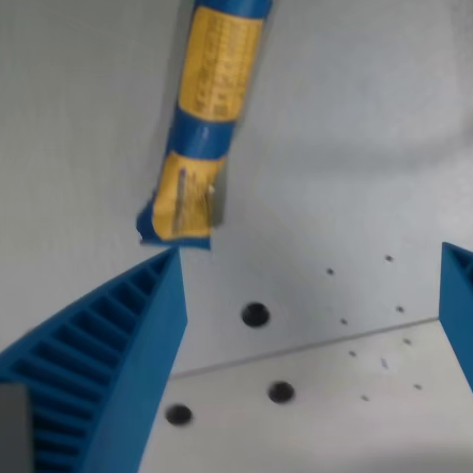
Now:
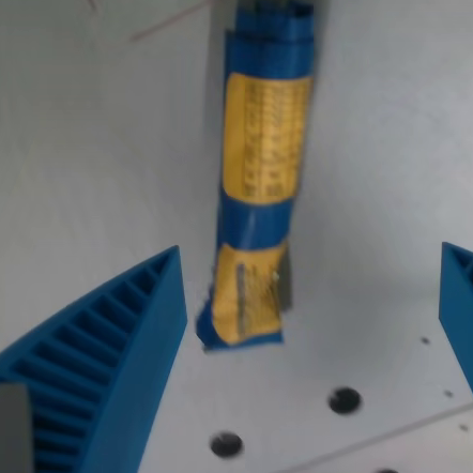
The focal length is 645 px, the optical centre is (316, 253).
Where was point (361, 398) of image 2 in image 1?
[270, 315]
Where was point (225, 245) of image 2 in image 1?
[172, 152]
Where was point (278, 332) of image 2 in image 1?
[207, 238]
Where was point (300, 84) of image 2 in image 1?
[253, 23]
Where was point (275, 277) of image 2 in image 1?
[211, 190]
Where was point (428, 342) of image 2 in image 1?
[332, 274]
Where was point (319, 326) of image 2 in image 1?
[243, 244]
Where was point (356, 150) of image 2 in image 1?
[295, 94]
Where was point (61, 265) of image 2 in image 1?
[26, 151]
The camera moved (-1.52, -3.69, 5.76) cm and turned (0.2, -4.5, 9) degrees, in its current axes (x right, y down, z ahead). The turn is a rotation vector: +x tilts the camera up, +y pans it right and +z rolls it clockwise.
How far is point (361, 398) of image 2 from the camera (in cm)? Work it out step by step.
Match in image 1: (270, 315)
Lens distortion: small
Corrected for the turn = (270, 315) rotated by (-0.2, 4.5, -9) degrees = (331, 320)
Parallax in y = 320 - 398 = -78 px
Pixels from centre = 320 - 253 = 67 px
Depth = (focal length * move down - pixels from centre * move ahead) / parallax = (645 * (-3.69) - 67 * 5.76) / (-78) = (-2380.05 - 385.92) / (-78) = -2765.97 / (-78) = 35.5 cm
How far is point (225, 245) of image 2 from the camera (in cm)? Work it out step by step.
Match in image 1: (172, 152)
Lens distortion: small
Corrected for the turn = (172, 152) rotated by (-0.2, 4.5, -9) degrees = (211, 175)
Parallax in y = 175 - 245 = -70 px
Pixels from centre = 175 - 253 = -78 px
Depth = (focal length * move down - pixels from centre * move ahead) / parallax = (645 * (-3.69) - (-78) * 5.76) / (-70) = (-2380.05 - (-449.28)) / (-70) = -1930.77 / (-70) = 27.6 cm
